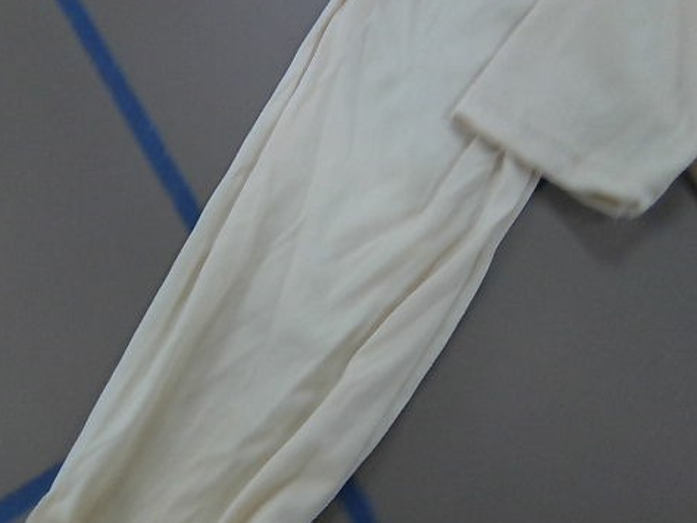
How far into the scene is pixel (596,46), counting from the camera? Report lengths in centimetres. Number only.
32.0
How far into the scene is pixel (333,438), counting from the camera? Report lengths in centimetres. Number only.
27.4
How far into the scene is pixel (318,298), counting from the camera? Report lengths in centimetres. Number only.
28.7
